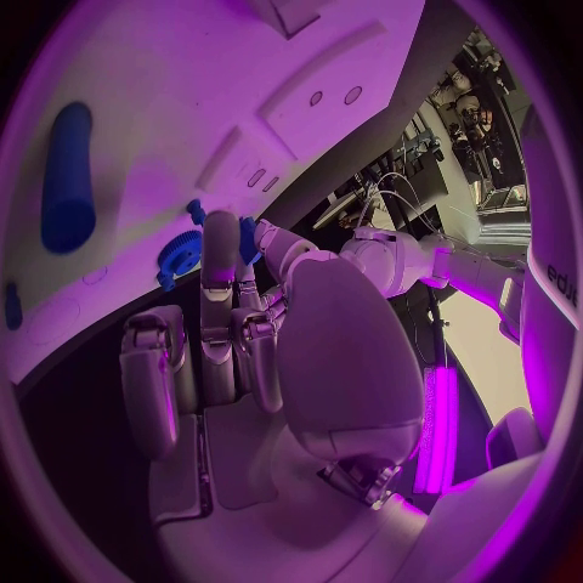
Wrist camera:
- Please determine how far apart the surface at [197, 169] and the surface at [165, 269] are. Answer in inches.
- The distance is about 4 in.
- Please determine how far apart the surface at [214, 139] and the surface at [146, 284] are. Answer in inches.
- The distance is about 7 in.
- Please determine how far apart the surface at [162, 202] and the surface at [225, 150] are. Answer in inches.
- The distance is about 2 in.
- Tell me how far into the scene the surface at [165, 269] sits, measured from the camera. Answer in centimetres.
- Depth: 16 cm.
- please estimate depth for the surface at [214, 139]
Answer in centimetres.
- Maybe 9 cm.
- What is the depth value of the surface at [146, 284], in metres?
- It's 0.17 m away.
